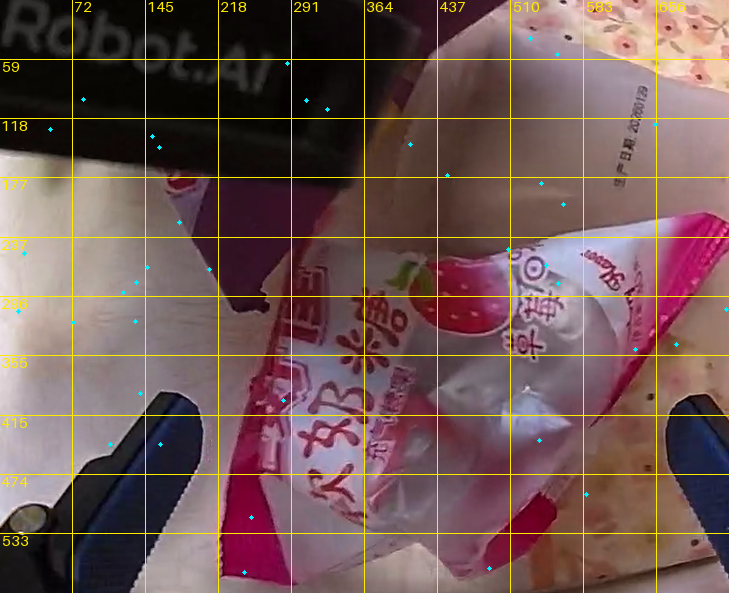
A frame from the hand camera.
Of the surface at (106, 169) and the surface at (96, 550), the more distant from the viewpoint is the surface at (106, 169).
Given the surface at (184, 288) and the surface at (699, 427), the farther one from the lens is the surface at (184, 288).
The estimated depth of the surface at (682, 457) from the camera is 0.095 metres.
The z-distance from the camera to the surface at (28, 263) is 0.185 metres.
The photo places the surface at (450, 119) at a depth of 0.134 metres.
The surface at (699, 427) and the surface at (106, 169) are 0.196 metres apart.
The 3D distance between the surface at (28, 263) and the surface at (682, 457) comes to 0.217 metres.
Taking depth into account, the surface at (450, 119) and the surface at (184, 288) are 0.094 metres apart.
